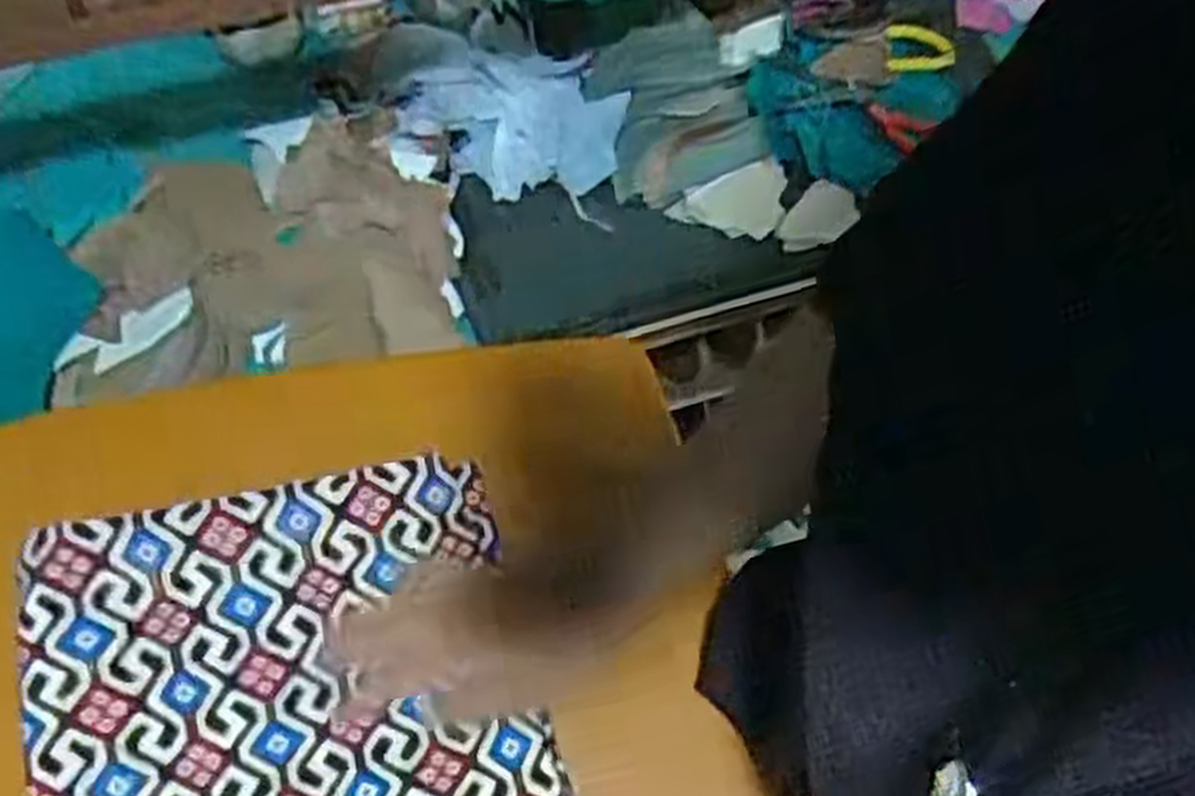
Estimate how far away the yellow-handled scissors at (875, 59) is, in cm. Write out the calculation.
Opposite edges: (812, 69), (951, 41)
True size parallel to the image plane ≈ 12.2 cm
Size in the image = √((951 − 812)² + (69 − 41)²) = 142 px
Focal length ≈ 1070 px
Distance = focal length × true size ÷ size in the image = 1070 × 12.2 ÷ 142 = 91.9 cm
